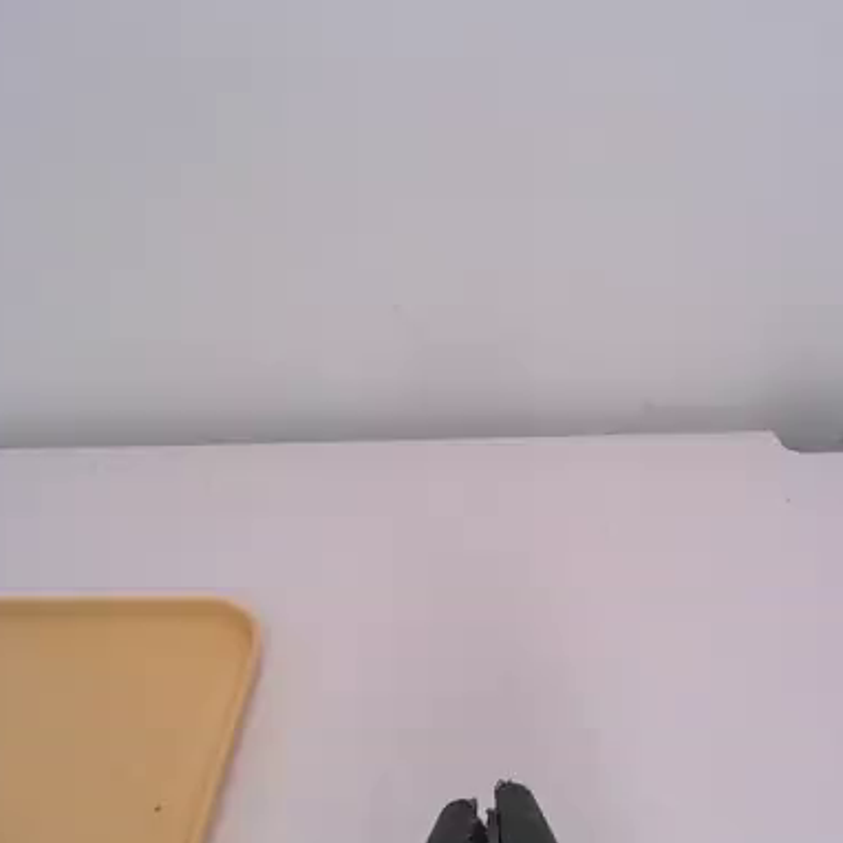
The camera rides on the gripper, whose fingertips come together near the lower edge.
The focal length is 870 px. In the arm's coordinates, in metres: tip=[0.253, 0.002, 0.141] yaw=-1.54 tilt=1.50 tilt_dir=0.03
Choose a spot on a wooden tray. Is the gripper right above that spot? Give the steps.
Wooden tray: pixel (54, 731)
Going straight down, the gripper lands: below the picture
Gap right in the picture ≈ -0.177 m
Gap up in the picture ≈ 0.196 m
Picture right, in the arm's axes = (cos(yaw), sin(yaw)) = (cos(-1.54), sin(-1.54)) = (0.031, -1.000)
Picture up, in the arm's axes = (-sin(yaw), cos(yaw)) = (1.000, 0.031)
Move = gap right × picture right + gap up × picture up = -0.177 × (0.031, -1.000) + 0.196 × (1.000, 0.031) = (0.191, 0.183) m
Target = tip + move = (0.253, 0.002) + (0.191, 0.183) = (0.444, 0.185) m
Distance to move = √(0.191² + 0.183²) = 0.265 m
Lined up (within 0.02 m)? 0.265 ≥ 0.02, so no
